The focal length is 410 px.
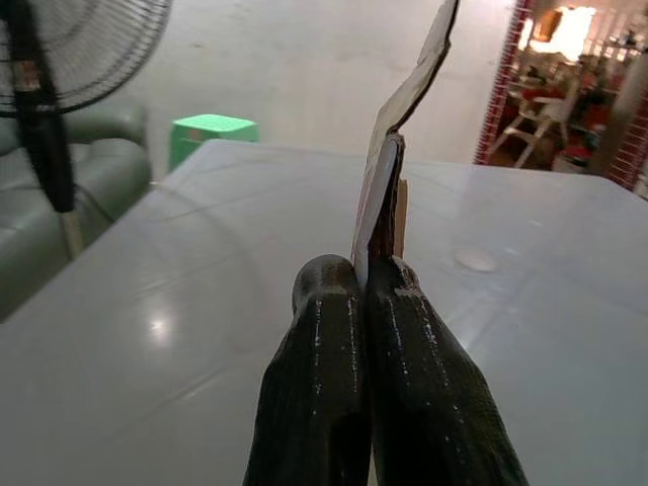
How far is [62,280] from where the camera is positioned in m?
0.326

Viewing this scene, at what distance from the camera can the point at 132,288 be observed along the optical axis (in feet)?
1.073

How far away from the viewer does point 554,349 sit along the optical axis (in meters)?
0.309

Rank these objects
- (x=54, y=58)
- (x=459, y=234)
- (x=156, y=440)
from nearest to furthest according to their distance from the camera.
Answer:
(x=156, y=440) < (x=459, y=234) < (x=54, y=58)

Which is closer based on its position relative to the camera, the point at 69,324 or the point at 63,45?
the point at 69,324

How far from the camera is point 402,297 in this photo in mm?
73

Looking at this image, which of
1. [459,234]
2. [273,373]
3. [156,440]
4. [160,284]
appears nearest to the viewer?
[273,373]

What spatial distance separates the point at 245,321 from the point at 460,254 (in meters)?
0.246

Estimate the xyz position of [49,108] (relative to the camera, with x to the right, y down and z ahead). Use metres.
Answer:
(-0.403, -0.194, 0.593)

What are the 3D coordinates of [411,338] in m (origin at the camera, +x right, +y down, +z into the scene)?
(0.013, 0.015, 0.066)

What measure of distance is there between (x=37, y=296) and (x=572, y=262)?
0.504 m

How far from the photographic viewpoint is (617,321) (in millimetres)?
352

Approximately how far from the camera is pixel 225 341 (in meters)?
0.281

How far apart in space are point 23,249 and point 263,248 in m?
0.886

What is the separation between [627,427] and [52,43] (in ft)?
2.467

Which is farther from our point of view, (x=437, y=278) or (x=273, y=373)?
(x=437, y=278)

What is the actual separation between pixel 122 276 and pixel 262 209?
19.5 cm

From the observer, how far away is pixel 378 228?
0.089 m

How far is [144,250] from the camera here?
0.382 metres

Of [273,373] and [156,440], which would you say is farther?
[156,440]

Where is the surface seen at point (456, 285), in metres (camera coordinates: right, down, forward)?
(0.119, 0.039, 0.379)

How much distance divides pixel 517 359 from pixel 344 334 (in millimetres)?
272

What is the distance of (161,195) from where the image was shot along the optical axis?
1.647 ft
